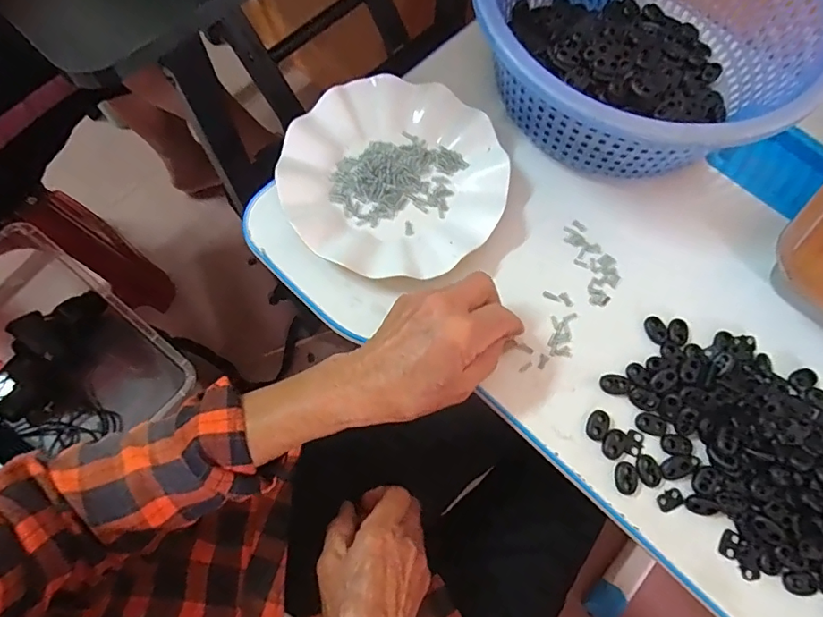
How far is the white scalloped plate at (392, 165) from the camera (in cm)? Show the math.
Opposite edges: (274, 177), (509, 177)
Actual size ≈ 19.7 cm
Apparent size = 509 − 274 = 235 px
Focal length ≈ 510 px
Distance = focal length × actual size ÷ apparent size = 510 × 19.7 ÷ 235 = 42.8 cm
